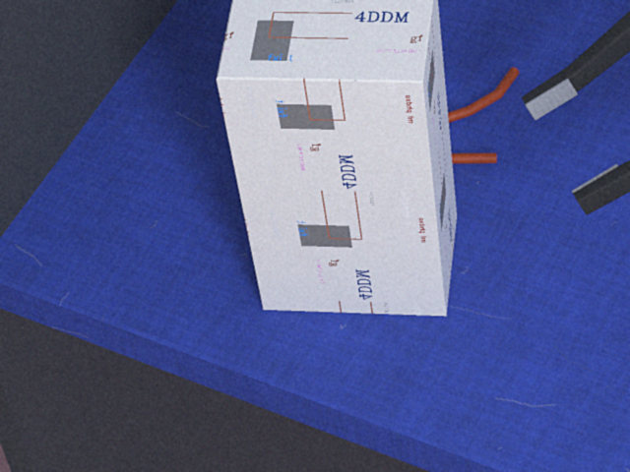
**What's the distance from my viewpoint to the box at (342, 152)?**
around 1.083 meters

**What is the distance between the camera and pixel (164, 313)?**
around 1.198 meters

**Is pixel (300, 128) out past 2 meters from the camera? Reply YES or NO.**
NO

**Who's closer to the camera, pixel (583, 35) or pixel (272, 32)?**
pixel (272, 32)

